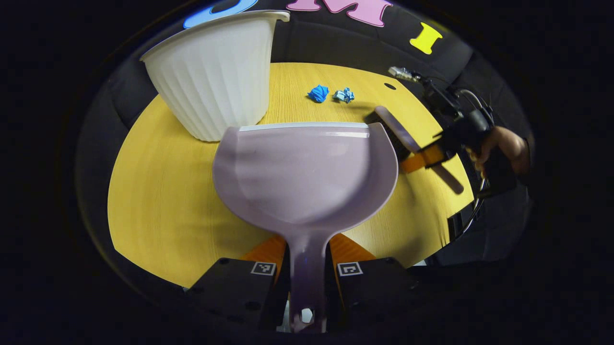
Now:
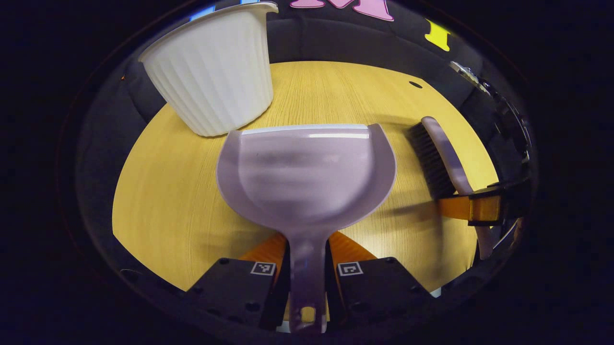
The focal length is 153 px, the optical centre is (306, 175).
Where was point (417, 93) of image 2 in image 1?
[390, 94]
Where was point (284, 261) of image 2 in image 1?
on the gripper
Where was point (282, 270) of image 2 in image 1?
on the gripper
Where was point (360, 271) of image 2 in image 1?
on the gripper
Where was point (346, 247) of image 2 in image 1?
on the gripper
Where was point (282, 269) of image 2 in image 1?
on the gripper
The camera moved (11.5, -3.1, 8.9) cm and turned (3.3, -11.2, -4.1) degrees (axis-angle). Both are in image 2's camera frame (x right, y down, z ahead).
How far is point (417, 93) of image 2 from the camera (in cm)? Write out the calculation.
Match in image 1: (390, 94)
Lens distortion: too large to triangulate
Depth ≈ 26.3 cm
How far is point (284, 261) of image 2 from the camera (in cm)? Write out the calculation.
Match in image 1: it moves with the camera, so can't triangulate
Depth ≈ 8.3 cm
